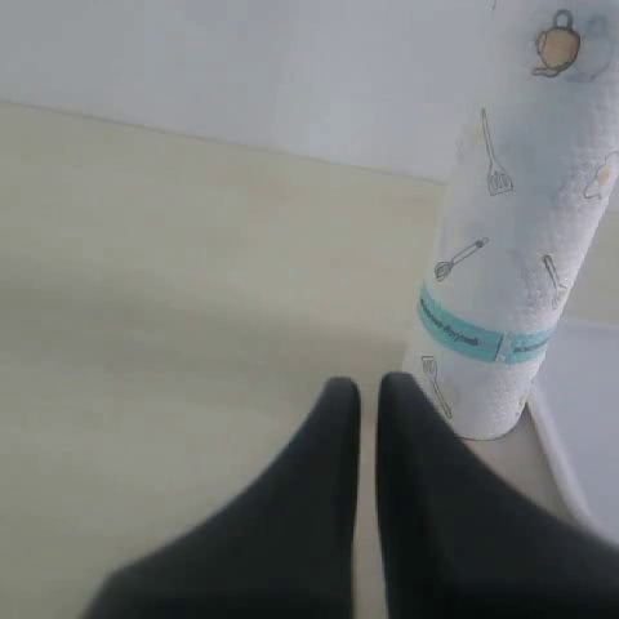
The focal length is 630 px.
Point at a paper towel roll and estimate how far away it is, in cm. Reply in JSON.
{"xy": [570, 70], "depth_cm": 26.3}
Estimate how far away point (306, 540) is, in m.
0.063
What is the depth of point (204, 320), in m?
0.421
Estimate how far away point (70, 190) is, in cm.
53.2
